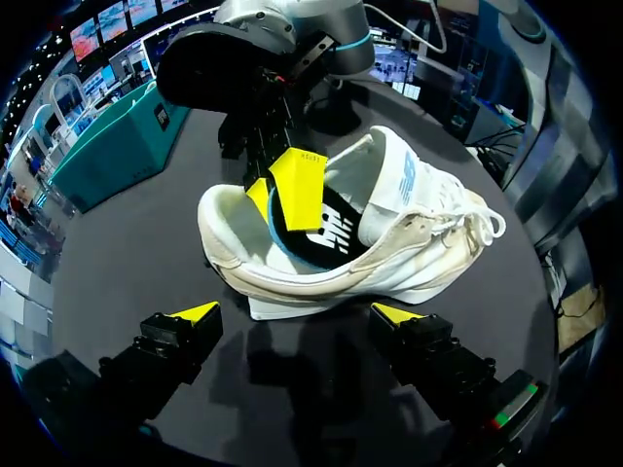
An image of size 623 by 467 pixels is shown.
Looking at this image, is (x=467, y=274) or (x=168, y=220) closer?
(x=467, y=274)

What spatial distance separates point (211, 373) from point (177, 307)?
0.260 feet

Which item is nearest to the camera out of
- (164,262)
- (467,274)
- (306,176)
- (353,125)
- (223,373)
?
(306,176)

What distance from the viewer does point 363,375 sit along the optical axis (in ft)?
0.480

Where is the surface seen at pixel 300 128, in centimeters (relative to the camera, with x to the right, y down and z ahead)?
(-0.3, -5.6, 10.1)

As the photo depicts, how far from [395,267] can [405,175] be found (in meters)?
0.053

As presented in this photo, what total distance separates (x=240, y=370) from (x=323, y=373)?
0.247ft

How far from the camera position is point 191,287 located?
0.195 meters

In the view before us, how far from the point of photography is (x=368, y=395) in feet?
0.442

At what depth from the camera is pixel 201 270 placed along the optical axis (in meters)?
0.204

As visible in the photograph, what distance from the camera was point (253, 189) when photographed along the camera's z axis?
121 millimetres

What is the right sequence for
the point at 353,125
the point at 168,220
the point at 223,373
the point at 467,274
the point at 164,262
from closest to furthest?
the point at 223,373 → the point at 467,274 → the point at 164,262 → the point at 168,220 → the point at 353,125

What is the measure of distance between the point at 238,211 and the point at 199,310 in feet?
0.211

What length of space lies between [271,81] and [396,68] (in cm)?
284.1

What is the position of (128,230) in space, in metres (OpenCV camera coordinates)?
(-0.281, -0.005, 0.240)

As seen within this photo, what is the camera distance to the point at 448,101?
155.9 cm

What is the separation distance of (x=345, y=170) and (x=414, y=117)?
38.2 cm

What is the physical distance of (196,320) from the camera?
7.6cm

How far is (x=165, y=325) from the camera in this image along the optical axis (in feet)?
0.195

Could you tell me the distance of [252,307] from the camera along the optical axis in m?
0.163

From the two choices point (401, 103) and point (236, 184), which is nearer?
point (236, 184)

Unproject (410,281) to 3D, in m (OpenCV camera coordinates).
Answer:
(0.079, 0.037, 0.138)

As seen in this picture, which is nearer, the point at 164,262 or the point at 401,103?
the point at 164,262
